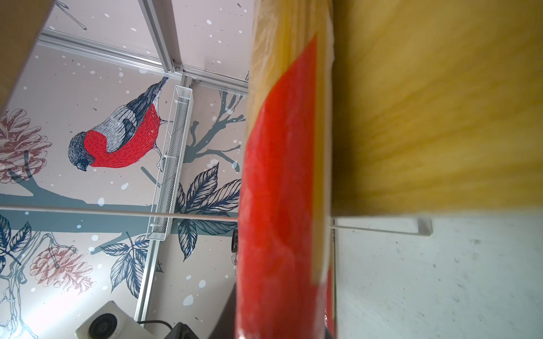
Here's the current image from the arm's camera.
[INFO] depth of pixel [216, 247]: 26.9 inches.
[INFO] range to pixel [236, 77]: 29.0 inches.
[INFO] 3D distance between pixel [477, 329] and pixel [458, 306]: 0.6 inches.
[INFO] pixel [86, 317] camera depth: 22.1 inches.
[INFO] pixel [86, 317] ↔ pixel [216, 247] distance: 15.7 inches.
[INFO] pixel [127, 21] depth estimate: 21.3 inches.
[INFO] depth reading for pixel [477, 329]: 5.7 inches.
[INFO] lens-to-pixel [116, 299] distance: 23.1 inches.
